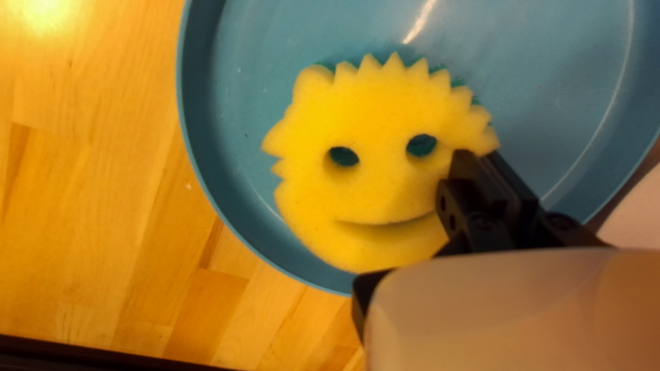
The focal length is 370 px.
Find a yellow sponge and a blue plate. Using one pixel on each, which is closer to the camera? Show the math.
Yellow sponge: pixel (371, 185), depth ≈ 15.8 cm
Blue plate: pixel (550, 75), depth ≈ 19.8 cm
Compare the depths: 15.8 < 19.8
Answer: yellow sponge
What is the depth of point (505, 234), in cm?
10.6
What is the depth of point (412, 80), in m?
0.14
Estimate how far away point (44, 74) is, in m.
0.17
